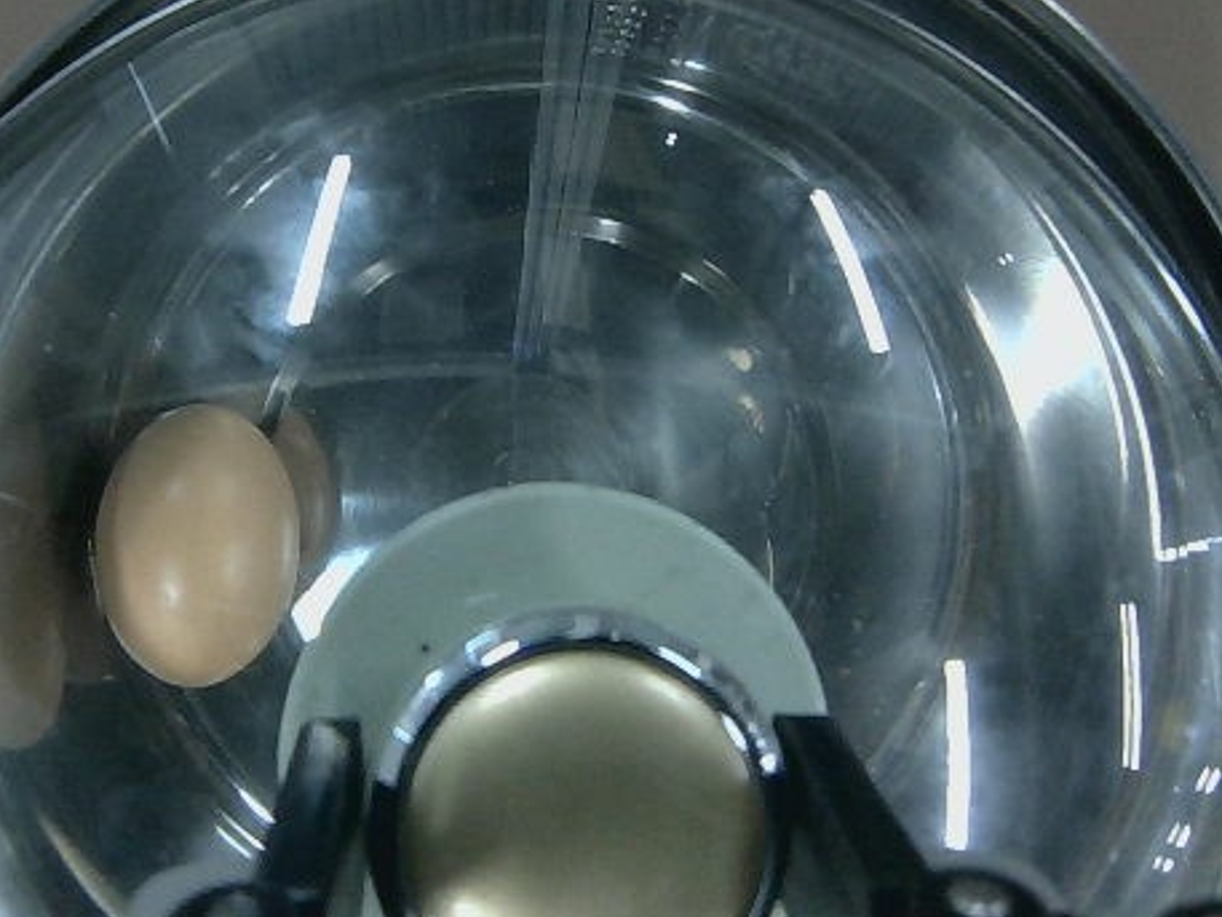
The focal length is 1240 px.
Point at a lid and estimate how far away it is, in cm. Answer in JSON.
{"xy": [538, 68], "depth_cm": 24.3}
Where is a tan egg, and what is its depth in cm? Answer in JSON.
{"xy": [201, 509], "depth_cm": 25.2}
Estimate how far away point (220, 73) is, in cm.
20.4
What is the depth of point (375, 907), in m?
0.133
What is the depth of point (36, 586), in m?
0.228
